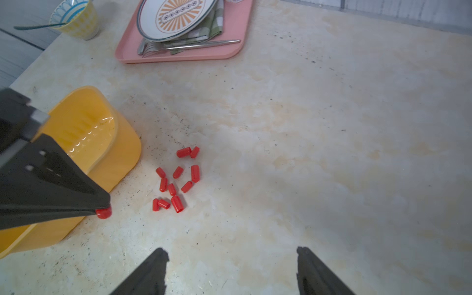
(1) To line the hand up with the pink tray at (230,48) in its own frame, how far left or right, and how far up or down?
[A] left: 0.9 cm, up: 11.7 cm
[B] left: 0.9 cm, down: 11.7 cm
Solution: [A] left: 0.9 cm, up: 11.7 cm
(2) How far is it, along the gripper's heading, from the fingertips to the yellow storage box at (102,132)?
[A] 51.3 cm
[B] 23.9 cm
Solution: [B] 23.9 cm
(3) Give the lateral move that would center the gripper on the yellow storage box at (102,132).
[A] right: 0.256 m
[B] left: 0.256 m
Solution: [B] left: 0.256 m
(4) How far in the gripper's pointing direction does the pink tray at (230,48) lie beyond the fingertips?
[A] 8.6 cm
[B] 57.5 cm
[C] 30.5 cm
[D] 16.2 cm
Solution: [C] 30.5 cm
